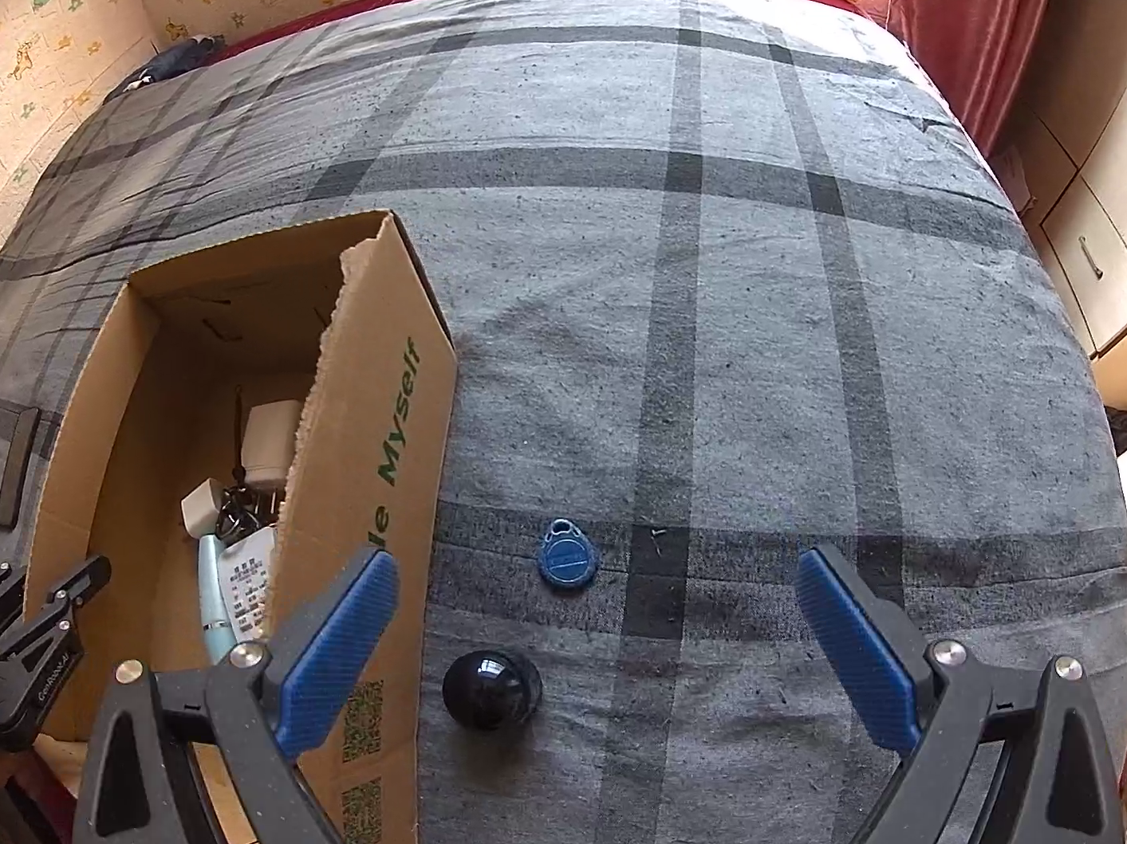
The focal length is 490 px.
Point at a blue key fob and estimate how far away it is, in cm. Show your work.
Pixel: (566, 558)
Edges: (543, 536), (590, 583)
Size in the image = √((590 − 543)² + (583 − 536)²) = 66 px
Actual size ≈ 3.2 cm
Distance = focal length × actual size ÷ size in the image = 490 × 3.2 ÷ 66 = 23.8 cm
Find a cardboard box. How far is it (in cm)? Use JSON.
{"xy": [377, 429], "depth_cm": 17.7}
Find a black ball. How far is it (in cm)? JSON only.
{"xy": [490, 688], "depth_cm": 17.0}
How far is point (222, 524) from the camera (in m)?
0.21
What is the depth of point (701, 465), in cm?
24.4
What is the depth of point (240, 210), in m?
0.38
